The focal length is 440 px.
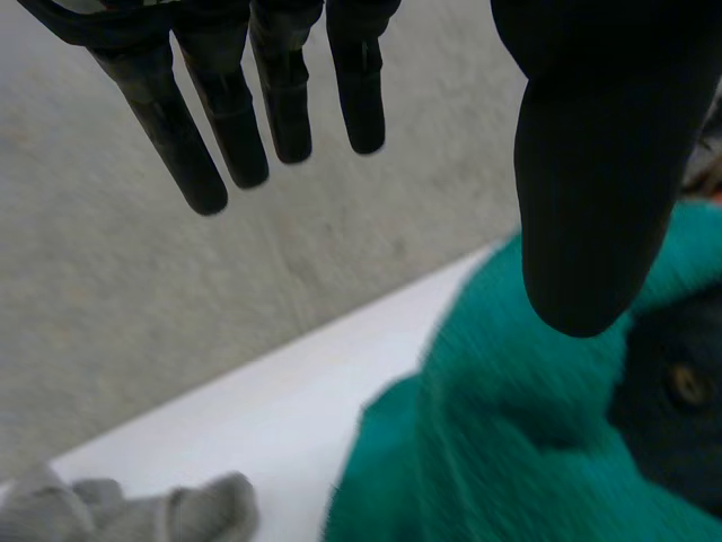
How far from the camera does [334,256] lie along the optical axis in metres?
0.747

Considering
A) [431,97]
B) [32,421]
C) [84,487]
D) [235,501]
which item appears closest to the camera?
[235,501]

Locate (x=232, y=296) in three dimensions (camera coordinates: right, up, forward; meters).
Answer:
(-0.199, -0.033, 0.681)

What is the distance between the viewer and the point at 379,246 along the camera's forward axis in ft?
2.565

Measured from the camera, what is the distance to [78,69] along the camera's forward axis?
1.883 ft

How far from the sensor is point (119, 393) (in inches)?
24.58

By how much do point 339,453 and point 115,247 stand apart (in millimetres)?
438

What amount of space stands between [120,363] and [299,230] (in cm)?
32.5

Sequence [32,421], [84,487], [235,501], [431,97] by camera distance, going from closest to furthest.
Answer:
1. [235,501]
2. [84,487]
3. [32,421]
4. [431,97]

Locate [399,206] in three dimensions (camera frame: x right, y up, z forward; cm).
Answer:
(6.7, 12.3, 79.2)

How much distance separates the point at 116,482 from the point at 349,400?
24.4 centimetres

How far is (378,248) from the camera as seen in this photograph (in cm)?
78.1

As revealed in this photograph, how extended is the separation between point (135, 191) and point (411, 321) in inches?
16.72

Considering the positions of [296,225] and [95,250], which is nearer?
[95,250]

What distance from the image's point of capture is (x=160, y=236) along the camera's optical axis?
631 millimetres

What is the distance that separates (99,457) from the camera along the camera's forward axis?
1.809 ft

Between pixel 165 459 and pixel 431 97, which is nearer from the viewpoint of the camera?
pixel 165 459

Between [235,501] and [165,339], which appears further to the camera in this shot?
[165,339]

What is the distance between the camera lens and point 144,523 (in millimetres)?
314

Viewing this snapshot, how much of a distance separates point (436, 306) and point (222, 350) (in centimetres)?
33.1

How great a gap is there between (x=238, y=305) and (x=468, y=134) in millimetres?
529

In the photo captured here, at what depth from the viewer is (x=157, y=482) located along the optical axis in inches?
17.26

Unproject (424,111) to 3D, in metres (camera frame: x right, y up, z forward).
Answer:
(0.113, 0.296, 0.800)
